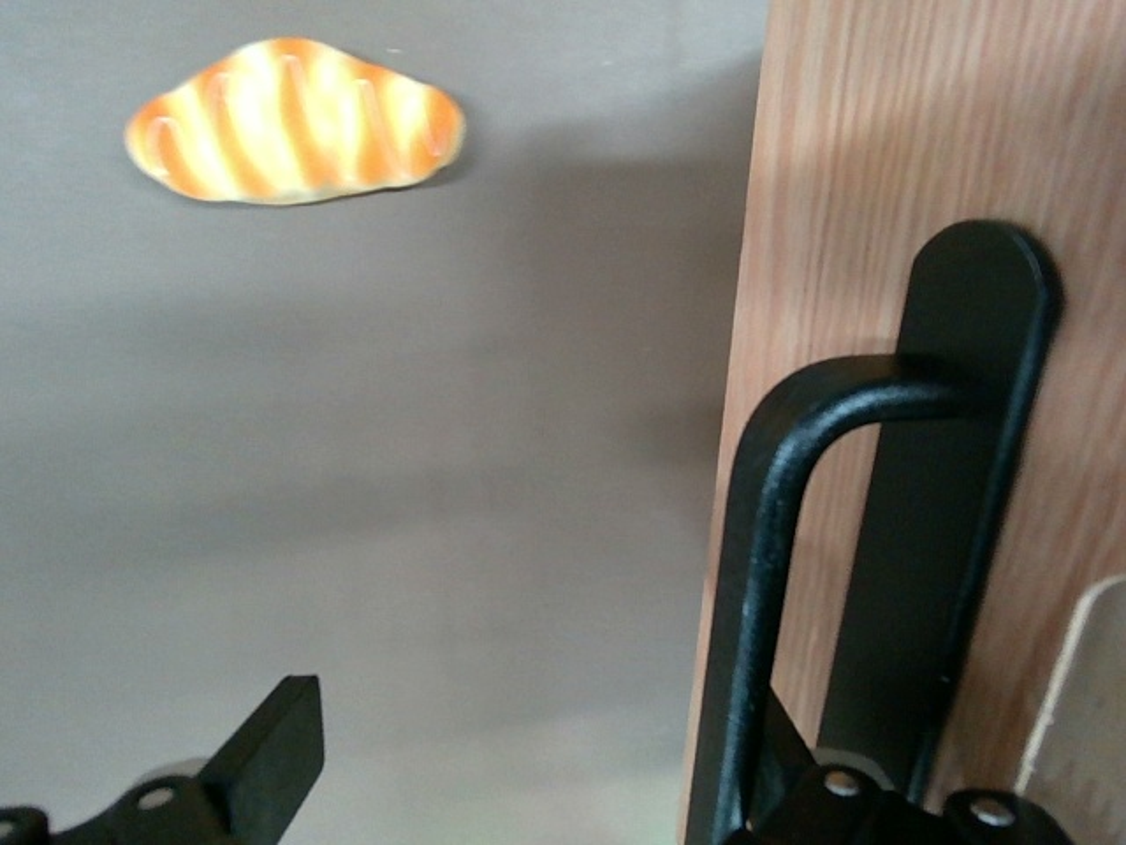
the handle camera distance ... 110 millimetres.
the striped orange bread roll camera distance ... 275 millimetres.
line length the handle near x=775, y=529 to the striped orange bread roll near x=294, y=120 ... 261 millimetres.
